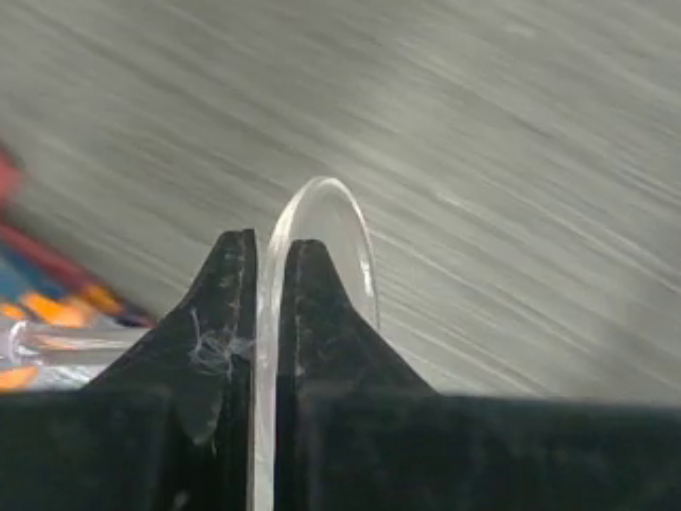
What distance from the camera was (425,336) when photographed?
1.143 ft

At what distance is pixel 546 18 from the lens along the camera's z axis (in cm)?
31.8

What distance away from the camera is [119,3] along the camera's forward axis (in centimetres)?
31.0

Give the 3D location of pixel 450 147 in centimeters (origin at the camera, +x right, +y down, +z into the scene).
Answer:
(4.3, -4.3, 32.9)

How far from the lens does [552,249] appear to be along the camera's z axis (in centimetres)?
34.1

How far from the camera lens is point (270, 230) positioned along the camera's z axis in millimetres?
335

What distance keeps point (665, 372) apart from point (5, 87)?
0.954 feet

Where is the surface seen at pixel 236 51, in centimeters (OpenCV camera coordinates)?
(-4.1, -7.9, 31.7)

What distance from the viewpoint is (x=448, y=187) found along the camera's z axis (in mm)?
333

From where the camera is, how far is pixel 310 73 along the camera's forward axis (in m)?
0.320

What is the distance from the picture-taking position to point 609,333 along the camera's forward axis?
0.351 meters

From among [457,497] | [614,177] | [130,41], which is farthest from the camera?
[614,177]

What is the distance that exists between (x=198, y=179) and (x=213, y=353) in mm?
242

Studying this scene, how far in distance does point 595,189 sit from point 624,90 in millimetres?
40

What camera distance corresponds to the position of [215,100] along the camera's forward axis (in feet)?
1.054

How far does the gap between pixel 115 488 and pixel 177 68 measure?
301 millimetres

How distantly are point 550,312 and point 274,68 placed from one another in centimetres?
14.8

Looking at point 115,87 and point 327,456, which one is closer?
point 327,456

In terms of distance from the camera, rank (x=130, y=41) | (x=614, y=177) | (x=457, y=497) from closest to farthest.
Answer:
1. (x=457, y=497)
2. (x=130, y=41)
3. (x=614, y=177)

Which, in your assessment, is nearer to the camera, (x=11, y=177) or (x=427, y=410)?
(x=427, y=410)

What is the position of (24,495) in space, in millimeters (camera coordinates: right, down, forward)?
(-12, 9, 32)

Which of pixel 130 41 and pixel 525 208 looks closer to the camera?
pixel 130 41

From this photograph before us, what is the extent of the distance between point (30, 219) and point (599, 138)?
229mm
